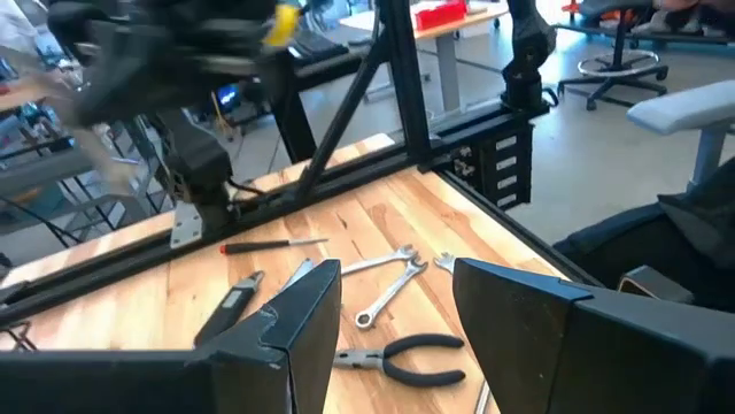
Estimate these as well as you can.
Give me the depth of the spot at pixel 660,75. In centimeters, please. About 240.0 centimeters from the camera.
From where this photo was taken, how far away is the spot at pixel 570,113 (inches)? 92.1 inches from the camera.
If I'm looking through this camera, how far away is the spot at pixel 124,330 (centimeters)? Somewhere near 48.7 centimeters.
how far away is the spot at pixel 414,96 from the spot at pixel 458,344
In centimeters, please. Straight line: 40.2 centimeters.
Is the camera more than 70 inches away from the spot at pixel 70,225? yes
